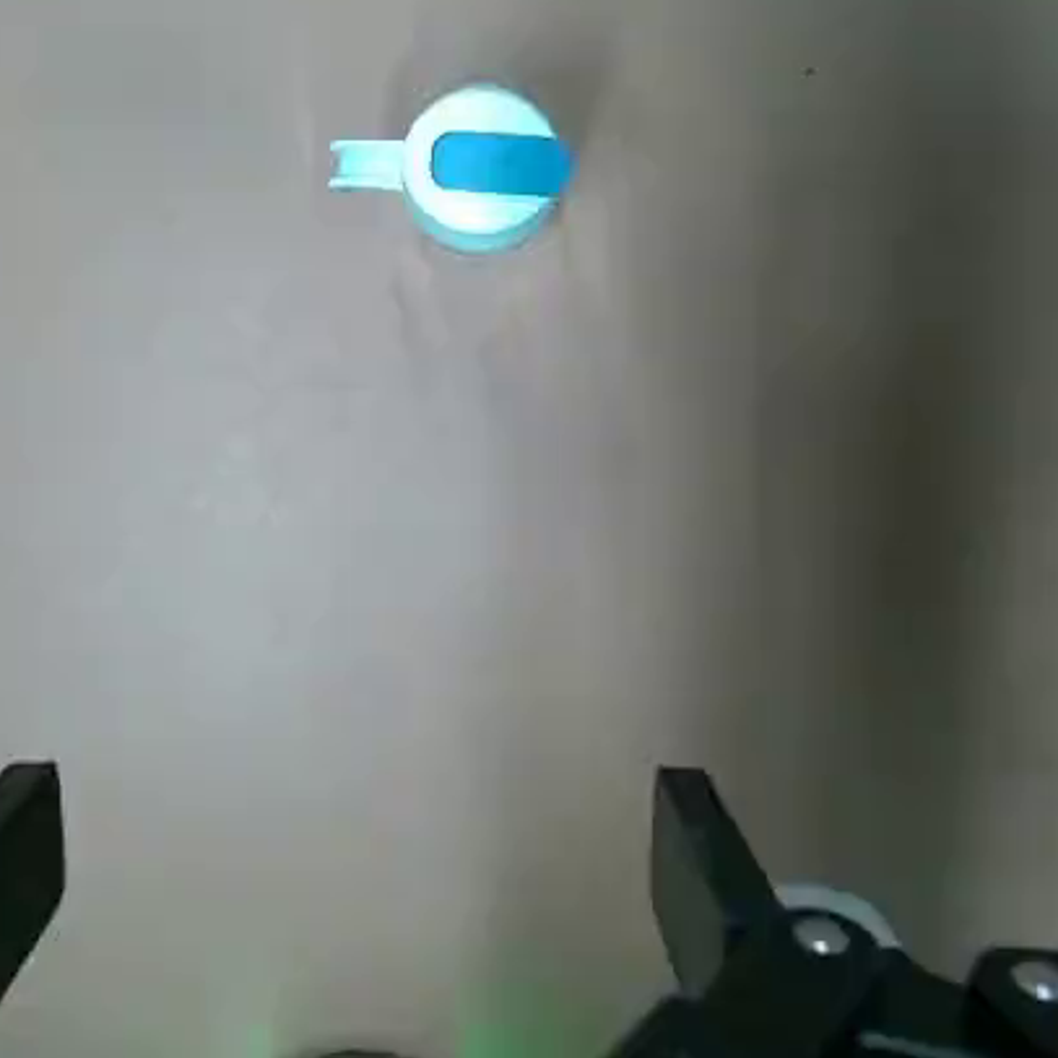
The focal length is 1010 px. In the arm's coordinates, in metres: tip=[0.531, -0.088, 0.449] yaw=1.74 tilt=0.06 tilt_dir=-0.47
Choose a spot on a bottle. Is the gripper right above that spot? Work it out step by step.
Bottle: pixel (482, 170)
Going straight down, the gripper lands at: (442, 410)
Offset right in the picture ≈ 0.021 m
Offset up in the picture ≈ 0.118 m
Picture right, in the arm's axes = (cos(yaw), sin(yaw)) = (cos(1.74), sin(1.74)) = (-0.168, 0.986)
Picture up, in the arm's axes = (-sin(yaw), cos(yaw)) = (-0.986, -0.168)
Move = offset right × picture right + offset up × picture up = 0.021 × (-0.168, 0.986) + 0.118 × (-0.986, -0.168) = (-0.120, 0.001) m
Target = tip + move = (0.531, -0.088) + (-0.120, 0.001) = (0.411, -0.087) m
Distance to move = √((-0.120)² + 0.001²) = 0.120 m
Lined up (within 0.02 m)? 0.120 ≥ 0.02, so no
